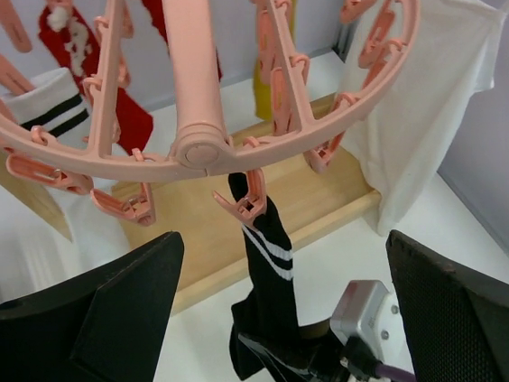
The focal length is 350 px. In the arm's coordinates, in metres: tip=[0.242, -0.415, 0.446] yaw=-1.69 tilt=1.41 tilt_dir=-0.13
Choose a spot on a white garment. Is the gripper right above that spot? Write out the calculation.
White garment: at (402, 144)
Where the gripper would land: (265, 328)
Offset right in the picture: about 0.191 m
Offset up in the picture: about 0.266 m
Picture right, in the arm's axes = (cos(yaw), sin(yaw)) = (cos(-1.69), sin(-1.69)) = (-0.119, -0.993)
Picture up, in the arm's axes = (-sin(yaw), cos(yaw)) = (0.993, -0.119)
Move = offset right * picture right + offset up * picture up = 0.191 * (-0.119, -0.993) + 0.266 * (0.993, -0.119) = (0.241, -0.221) m
New position = tip + move = (0.242, -0.415) + (0.241, -0.221) = (0.483, -0.636) m
Length of the move = sqrt(0.241^2 + (-0.221)^2) = 0.327 m
Lined up (within 0.02 m)? 0.327 >= 0.02, so no
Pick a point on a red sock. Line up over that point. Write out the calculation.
Red sock: at (77, 53)
Where the gripper would land: (265, 328)
Offset right in the picture: about -0.212 m
Offset up in the picture: about 0.260 m
Picture right, in the arm's axes = (cos(yaw), sin(yaw)) = (cos(-1.69), sin(-1.69)) = (-0.119, -0.993)
Picture up, in the arm's axes = (-sin(yaw), cos(yaw)) = (0.993, -0.119)
Move = offset right * picture right + offset up * picture up = -0.212 * (-0.119, -0.993) + 0.260 * (0.993, -0.119) = (0.283, 0.180) m
New position = tip + move = (0.242, -0.415) + (0.283, 0.180) = (0.525, -0.235) m
Length of the move = sqrt(0.283^2 + 0.180^2) = 0.335 m
Lined up already (within 0.02 m)? 0.335 >= 0.02, so no
